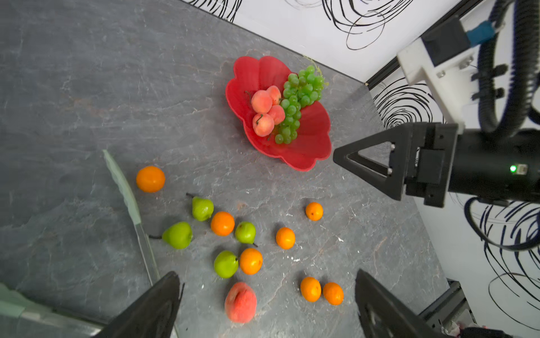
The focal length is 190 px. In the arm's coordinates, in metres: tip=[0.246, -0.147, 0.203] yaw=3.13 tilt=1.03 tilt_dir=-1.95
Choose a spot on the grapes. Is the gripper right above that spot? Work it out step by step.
Grapes: pixel (297, 97)
Going straight down, the gripper lands at: (191, 273)
Error right in the image ~ 0.169 m
Error up in the image ~ 0.337 m
Image right, in the arm's axes = (cos(yaw), sin(yaw)) = (cos(3.13), sin(3.13)) = (-1.000, 0.012)
Image up, in the arm's axes = (-sin(yaw), cos(yaw)) = (-0.012, -1.000)
Move = error right * image right + error up * image up = 0.169 * (-1.000, 0.012) + 0.337 * (-0.012, -1.000) = (-0.173, -0.335) m
New position = tip + move = (0.246, -0.147) + (-0.173, -0.335) = (0.073, -0.482) m
Length of the move = sqrt((-0.173)**2 + (-0.335)**2) = 0.377 m
Lined up (within 0.02 m)? 0.377 >= 0.02, so no
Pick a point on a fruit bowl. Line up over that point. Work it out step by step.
Fruit bowl: pixel (309, 151)
Going straight down, the gripper lands at: (191, 273)
Error right in the image ~ 0.204 m
Error up in the image ~ 0.219 m
Image right, in the arm's axes = (cos(yaw), sin(yaw)) = (cos(3.13), sin(3.13)) = (-1.000, 0.012)
Image up, in the arm's axes = (-sin(yaw), cos(yaw)) = (-0.012, -1.000)
Move = error right * image right + error up * image up = 0.204 * (-1.000, 0.012) + 0.219 * (-0.012, -1.000) = (-0.207, -0.217) m
New position = tip + move = (0.246, -0.147) + (-0.207, -0.217) = (0.039, -0.364) m
Length of the move = sqrt((-0.207)**2 + (-0.217)**2) = 0.300 m
Lined up to begin with (within 0.02 m)? 0.300 >= 0.02, so no
